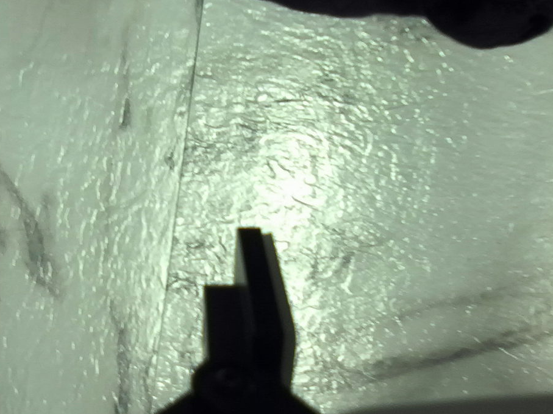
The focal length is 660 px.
what is distance between pixel (x=146, y=297) and pixel (x=167, y=7)
(in mm) Answer in JSON.
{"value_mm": 137}
Depth to pixel (x=381, y=215), please. (in mm) Answer in JSON.
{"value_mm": 362}
Less than 100 millimeters from the camera: is that where pixel (x=146, y=297) is? Answer in JSON.
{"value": false}
Give me the depth of pixel (x=430, y=318). (in mm) Answer in JSON.
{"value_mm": 396}
If you measured from the camera, would pixel (x=167, y=7) or pixel (x=511, y=63) be closer? Answer in JSON.
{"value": "pixel (x=167, y=7)"}
Find the distance between pixel (x=149, y=271) and the camera. (in mm) Answer in JSON.
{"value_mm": 319}
How far away does pixel (x=100, y=147) sit from the point where this was shot (mm)? Answer in JSON.
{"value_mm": 293}
